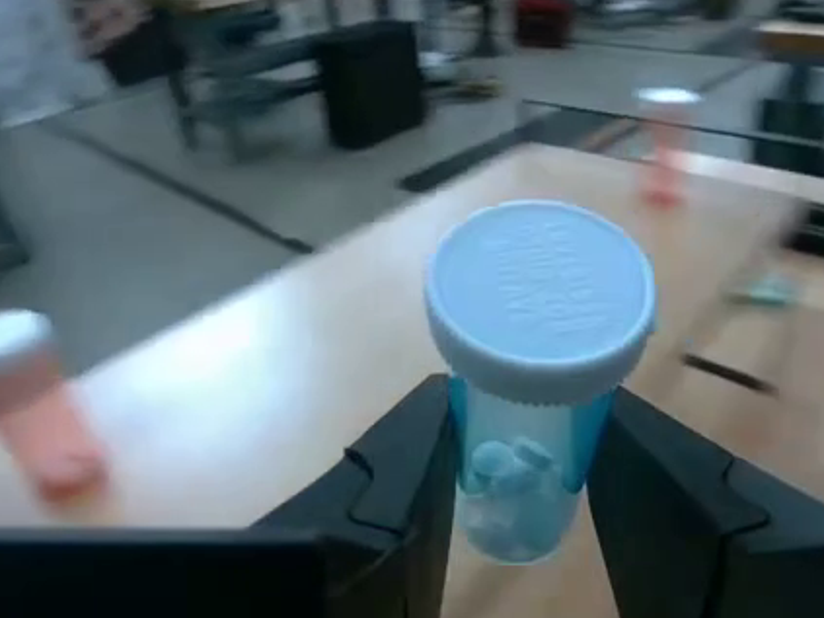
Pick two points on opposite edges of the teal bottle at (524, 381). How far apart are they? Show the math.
Physical span ≈ 2.5 cm
Edge pixels: (451, 392), (636, 365)
Apparent span = √((636 − 451)² + (392 − 365)²) = 187 px
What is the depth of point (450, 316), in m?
0.076
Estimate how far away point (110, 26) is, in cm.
377.2
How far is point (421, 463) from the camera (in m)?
0.072
